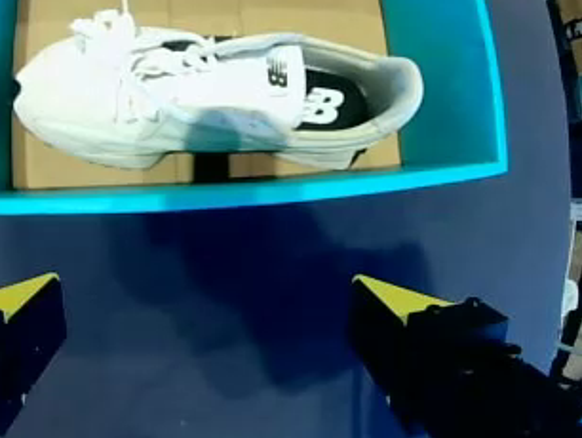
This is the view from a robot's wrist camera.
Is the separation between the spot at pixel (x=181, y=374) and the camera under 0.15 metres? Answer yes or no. no
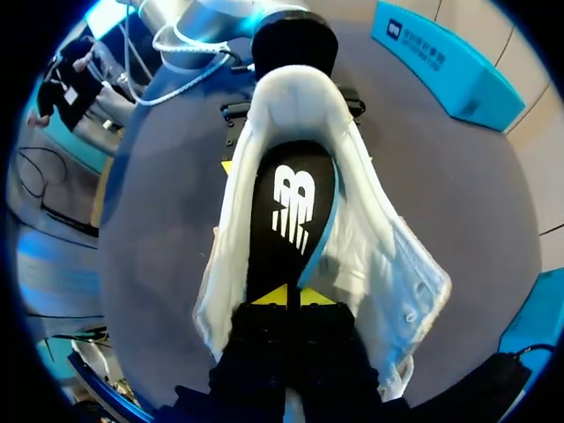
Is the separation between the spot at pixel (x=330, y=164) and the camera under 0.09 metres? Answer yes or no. no
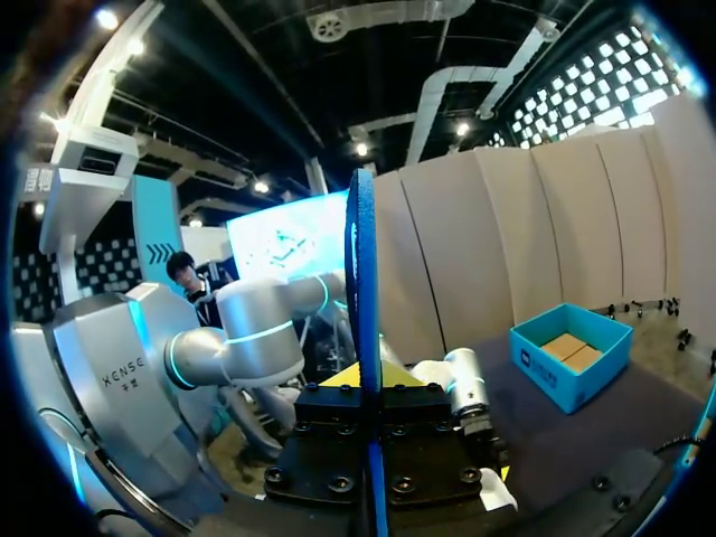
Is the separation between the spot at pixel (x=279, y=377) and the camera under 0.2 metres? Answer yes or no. no
